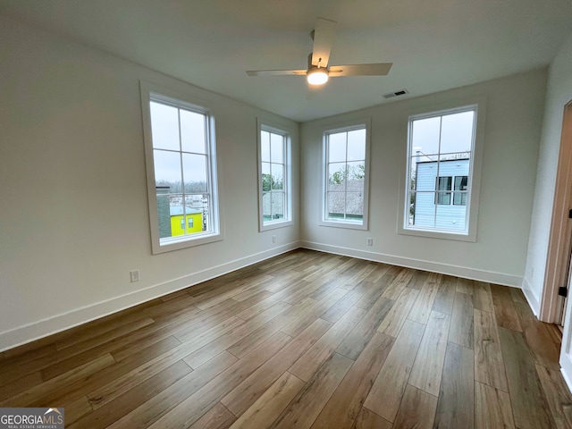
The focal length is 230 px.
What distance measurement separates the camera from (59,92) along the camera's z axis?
201 centimetres

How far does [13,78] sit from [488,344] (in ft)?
14.1

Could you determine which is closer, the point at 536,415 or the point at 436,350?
the point at 536,415

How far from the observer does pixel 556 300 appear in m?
2.13

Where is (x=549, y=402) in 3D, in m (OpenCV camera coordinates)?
(1.54, 1.10, 1.36)

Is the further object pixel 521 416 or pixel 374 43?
pixel 374 43

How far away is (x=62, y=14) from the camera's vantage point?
175 centimetres

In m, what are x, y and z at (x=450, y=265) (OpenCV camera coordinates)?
(2.34, 0.73, 3.33)

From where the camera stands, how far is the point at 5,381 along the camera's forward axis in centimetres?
156

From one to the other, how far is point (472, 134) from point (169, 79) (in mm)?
3866

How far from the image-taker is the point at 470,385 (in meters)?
1.49

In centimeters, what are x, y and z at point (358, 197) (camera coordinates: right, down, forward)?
(129, -29, 412)

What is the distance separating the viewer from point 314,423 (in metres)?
1.27

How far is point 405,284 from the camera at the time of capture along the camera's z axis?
3039 millimetres

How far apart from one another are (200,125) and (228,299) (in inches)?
90.5

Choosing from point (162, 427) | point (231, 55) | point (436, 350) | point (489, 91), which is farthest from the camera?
point (489, 91)

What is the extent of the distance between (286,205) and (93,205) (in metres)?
3.05

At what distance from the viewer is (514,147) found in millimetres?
2799

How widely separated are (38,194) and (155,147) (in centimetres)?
113

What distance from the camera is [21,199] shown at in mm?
1869

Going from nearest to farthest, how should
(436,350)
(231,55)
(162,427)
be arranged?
(162,427), (436,350), (231,55)

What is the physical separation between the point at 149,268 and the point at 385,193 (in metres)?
3.49

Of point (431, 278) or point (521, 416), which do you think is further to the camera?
point (431, 278)
